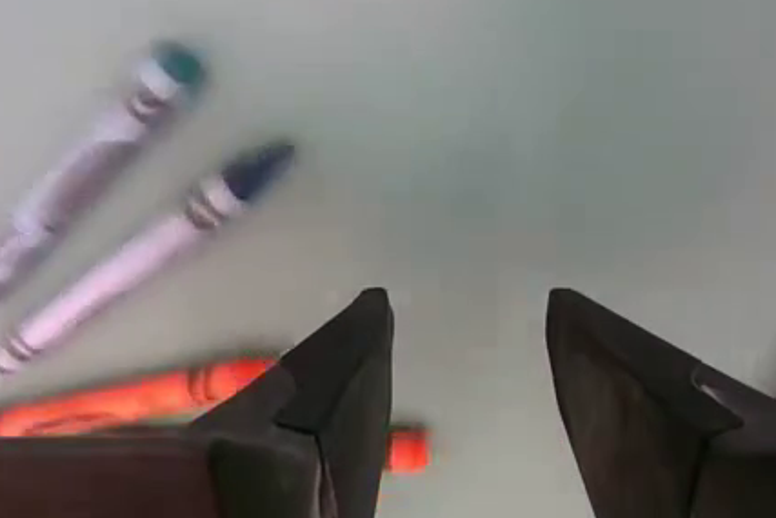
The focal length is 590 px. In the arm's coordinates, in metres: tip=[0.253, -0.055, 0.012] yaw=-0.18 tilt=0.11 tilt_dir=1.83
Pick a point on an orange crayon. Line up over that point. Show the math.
Orange crayon: pixel (128, 398)
Going straight down, the gripper lands at: (468, 297)
Gap right in the picture ~ -0.076 m
Gap up in the picture ~ -0.027 m
Picture right, in the arm's axes = (cos(yaw), sin(yaw)) = (cos(-0.18), sin(-0.18)) = (0.984, -0.179)
Picture up, in the arm's axes = (-sin(yaw), cos(yaw)) = (0.179, 0.984)
Move = gap right * picture right + gap up * picture up = -0.076 * (0.984, -0.179) + (-0.027) * (0.179, 0.984) = (-0.080, -0.013) m
New position = tip + move = (0.253, -0.055) + (-0.080, -0.013) = (0.173, -0.068) m
Length of the move = sqrt((-0.080)**2 + (-0.013)**2) = 0.081 m
Already lined up (within 0.02 m)? 0.081 >= 0.02, so no
